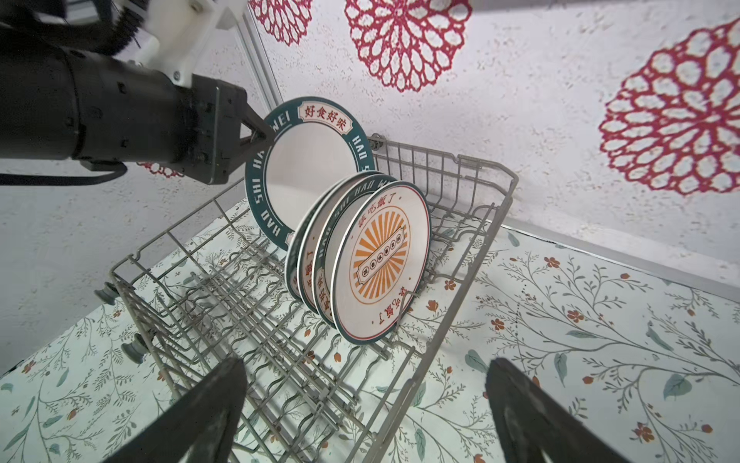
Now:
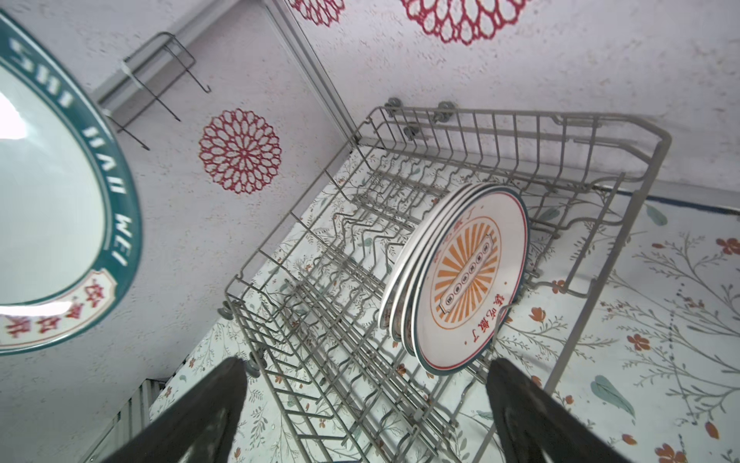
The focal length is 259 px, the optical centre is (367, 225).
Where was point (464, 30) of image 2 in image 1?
[399, 80]
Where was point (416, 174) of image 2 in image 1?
hidden
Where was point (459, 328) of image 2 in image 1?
[371, 306]
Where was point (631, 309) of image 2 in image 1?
[495, 301]
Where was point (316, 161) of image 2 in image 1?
hidden
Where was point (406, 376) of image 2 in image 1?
[315, 361]
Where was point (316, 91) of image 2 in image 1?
[264, 99]
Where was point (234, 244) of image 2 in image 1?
[133, 229]
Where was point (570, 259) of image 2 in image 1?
[459, 265]
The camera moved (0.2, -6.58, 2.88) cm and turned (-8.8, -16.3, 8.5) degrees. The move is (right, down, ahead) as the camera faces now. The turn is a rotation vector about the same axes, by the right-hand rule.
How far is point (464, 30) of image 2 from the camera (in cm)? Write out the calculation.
Match in image 1: (399, 80)
Lens distortion: small, but non-square pixels can throw off triangulation
Estimated depth ~ 34.6 cm
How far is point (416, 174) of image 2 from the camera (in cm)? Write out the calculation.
Match in image 1: hidden, so can't triangulate
Estimated depth ~ 51.1 cm
